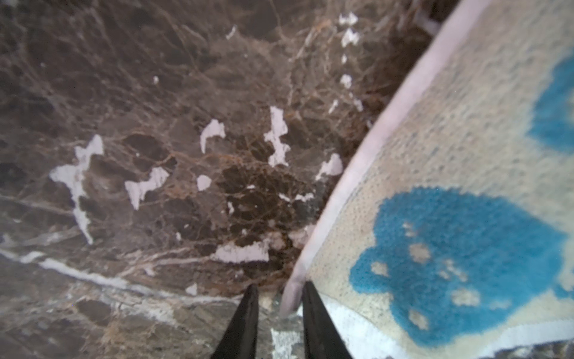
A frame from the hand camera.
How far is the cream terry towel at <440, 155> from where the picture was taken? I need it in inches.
Approx. 2.8 inches
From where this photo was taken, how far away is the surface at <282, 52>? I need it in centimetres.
Approx. 6.7 centimetres
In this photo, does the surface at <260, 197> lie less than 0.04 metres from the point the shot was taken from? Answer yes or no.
No
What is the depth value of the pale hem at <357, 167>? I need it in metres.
Approx. 0.076 metres
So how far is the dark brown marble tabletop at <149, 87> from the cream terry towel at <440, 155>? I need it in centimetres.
Approx. 10.4 centimetres
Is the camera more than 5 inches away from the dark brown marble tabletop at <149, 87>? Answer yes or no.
No
